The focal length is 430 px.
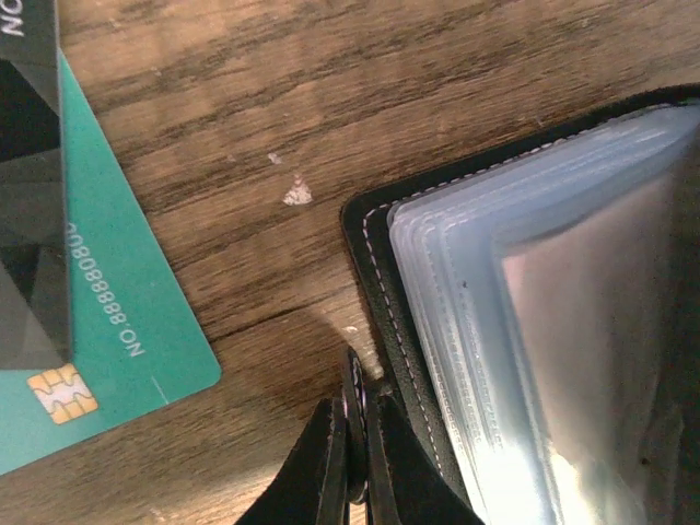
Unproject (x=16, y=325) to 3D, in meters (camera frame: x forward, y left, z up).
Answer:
(0.074, 0.059, -0.010)

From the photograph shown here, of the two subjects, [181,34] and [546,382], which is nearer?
[181,34]

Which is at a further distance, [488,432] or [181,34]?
[488,432]

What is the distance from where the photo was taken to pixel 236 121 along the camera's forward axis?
7.6 centimetres

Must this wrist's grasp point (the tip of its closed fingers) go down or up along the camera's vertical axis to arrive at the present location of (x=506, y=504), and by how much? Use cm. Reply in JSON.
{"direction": "down", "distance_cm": 2.2}

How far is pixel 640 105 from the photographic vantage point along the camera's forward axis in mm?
94

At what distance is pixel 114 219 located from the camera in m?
0.07

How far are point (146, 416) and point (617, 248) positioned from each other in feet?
0.33

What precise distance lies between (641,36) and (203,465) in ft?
0.43

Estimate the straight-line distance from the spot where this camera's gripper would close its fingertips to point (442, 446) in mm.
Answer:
21

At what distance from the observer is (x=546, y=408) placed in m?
0.09

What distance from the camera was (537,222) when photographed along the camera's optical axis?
0.08 metres

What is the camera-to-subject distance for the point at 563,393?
9.4cm

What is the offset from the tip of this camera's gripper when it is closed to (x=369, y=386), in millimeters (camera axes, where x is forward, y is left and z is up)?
(1, -3, 8)

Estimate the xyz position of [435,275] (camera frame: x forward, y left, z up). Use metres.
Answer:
(0.079, -0.015, -0.002)

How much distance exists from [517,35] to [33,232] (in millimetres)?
96

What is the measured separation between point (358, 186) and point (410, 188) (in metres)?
0.01

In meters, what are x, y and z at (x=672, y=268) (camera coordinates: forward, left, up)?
(0.093, -0.069, 0.000)

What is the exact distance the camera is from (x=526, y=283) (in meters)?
0.08

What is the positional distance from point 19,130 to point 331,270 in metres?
0.06

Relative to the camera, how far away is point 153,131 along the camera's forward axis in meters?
0.07

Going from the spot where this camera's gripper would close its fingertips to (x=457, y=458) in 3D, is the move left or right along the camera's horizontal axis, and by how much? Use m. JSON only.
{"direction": "right", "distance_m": 0.023}

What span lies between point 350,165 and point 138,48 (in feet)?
0.13

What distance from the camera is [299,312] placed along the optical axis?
0.289 ft
